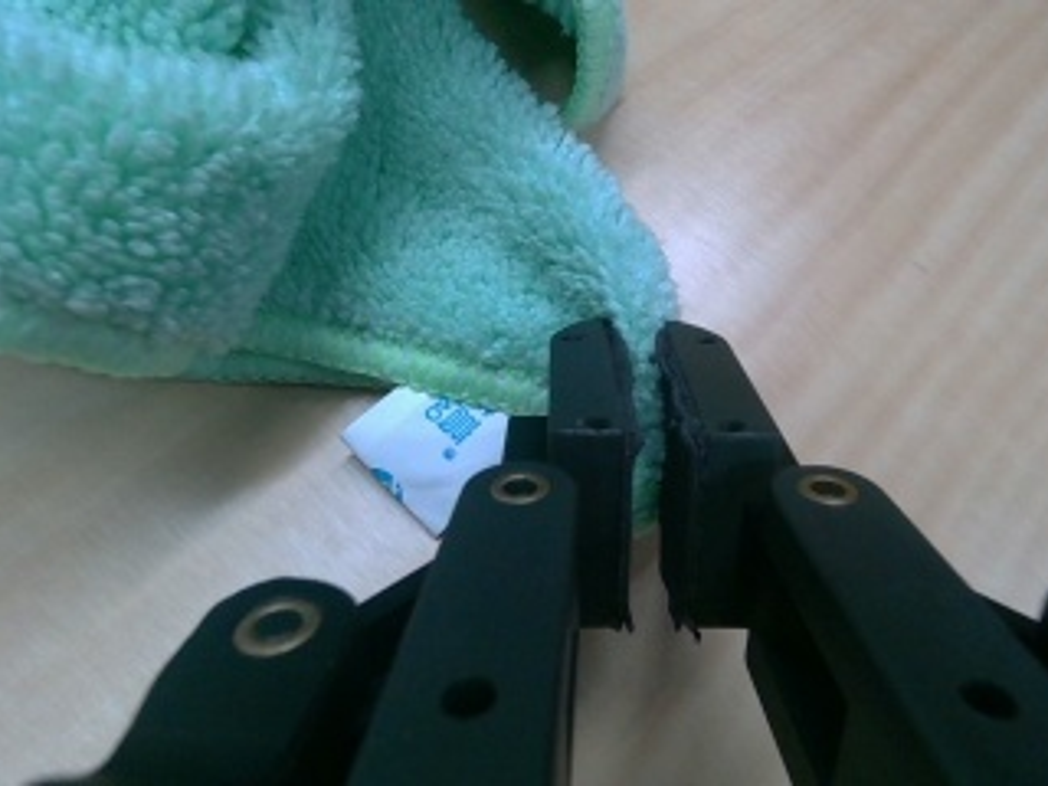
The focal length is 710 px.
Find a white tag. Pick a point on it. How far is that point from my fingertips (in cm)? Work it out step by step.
Where the fingertips would meet: pixel (649, 406), depth ≈ 11.2 cm
White tag: pixel (424, 437), depth ≈ 11.3 cm
Ahead = object depth − fingertip depth = 11.3 − 11.2 = 0.1 cm
Right of the fingertips ≈ -3.6 cm
Down from the fingertips ≈ 0.5 cm
Straight-line distance = √(ahead² + right² + down²) = √(0.1² + (-3.6)² + 0.5²) = 3.6 cm
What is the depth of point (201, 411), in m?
0.118
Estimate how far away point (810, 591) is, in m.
0.065
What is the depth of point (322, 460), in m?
0.110
